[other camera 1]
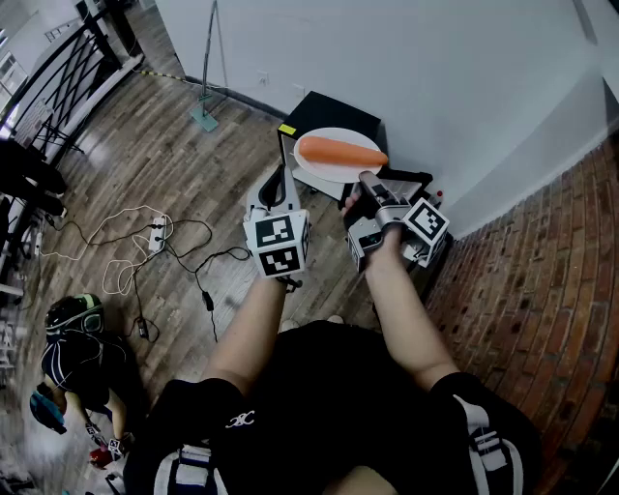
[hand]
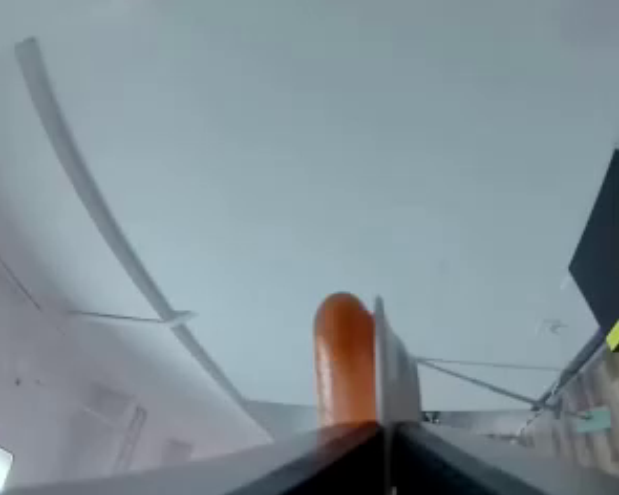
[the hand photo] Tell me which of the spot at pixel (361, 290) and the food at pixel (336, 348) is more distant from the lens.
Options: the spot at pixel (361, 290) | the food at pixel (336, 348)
the spot at pixel (361, 290)
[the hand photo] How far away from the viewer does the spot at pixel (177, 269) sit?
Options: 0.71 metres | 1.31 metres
1.31 metres
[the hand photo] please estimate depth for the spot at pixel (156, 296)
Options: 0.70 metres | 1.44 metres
1.44 metres
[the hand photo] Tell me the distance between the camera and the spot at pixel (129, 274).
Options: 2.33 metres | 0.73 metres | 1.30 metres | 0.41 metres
1.30 metres
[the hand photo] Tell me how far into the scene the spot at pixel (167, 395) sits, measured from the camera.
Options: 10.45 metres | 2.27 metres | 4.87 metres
2.27 metres
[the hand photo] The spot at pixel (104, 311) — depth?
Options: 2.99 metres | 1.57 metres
1.57 metres
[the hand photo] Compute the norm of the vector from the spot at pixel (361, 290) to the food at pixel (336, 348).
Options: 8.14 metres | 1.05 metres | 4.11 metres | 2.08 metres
1.05 metres
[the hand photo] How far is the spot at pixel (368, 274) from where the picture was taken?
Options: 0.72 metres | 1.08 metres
1.08 metres
